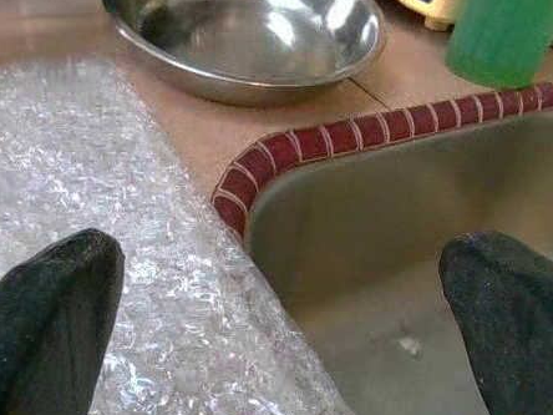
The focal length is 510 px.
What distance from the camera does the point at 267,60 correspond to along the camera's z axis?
332 mm

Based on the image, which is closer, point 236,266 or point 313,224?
point 236,266

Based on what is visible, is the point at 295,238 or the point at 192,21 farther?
the point at 192,21

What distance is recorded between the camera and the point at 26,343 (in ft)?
0.197

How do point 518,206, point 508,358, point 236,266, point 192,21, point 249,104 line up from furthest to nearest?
1. point 518,206
2. point 192,21
3. point 249,104
4. point 236,266
5. point 508,358

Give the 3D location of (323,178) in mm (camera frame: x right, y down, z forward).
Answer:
(24, -15, 269)

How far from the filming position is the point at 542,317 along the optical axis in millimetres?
71

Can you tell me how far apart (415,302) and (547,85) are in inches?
6.95

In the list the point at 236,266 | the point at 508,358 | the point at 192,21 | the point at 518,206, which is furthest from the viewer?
the point at 518,206

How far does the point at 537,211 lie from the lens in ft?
1.261

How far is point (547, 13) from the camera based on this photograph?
1.001 ft

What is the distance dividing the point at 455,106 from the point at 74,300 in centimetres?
28.7

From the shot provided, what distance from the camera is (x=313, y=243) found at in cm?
29.4

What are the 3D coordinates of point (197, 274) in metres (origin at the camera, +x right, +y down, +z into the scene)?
(-0.024, 0.021, 0.151)

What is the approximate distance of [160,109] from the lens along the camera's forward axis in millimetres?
263

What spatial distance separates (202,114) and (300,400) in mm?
179

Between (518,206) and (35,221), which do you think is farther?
(518,206)

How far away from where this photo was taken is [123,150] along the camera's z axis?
0.201 m

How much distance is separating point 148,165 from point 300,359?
102 mm

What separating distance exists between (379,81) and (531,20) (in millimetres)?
94

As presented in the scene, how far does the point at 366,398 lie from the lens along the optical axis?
0.324 m

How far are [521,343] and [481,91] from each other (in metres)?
0.291

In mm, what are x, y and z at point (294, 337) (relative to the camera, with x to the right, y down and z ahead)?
(5, 36, 137)
